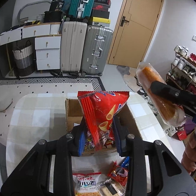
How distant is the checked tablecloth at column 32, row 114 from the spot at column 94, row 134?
Estimated: 39.1 cm.
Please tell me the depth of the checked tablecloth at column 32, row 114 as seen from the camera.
34.8 cm.
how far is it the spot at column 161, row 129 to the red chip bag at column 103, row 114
It's about 52.1 cm.
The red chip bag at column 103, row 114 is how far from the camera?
Looks like 9.5 cm.
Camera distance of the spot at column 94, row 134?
Depth: 10.0 cm.
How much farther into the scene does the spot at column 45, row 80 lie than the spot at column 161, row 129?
The spot at column 45, row 80 is 82.1 cm farther back.
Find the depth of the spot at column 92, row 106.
Approximately 9.1 cm.
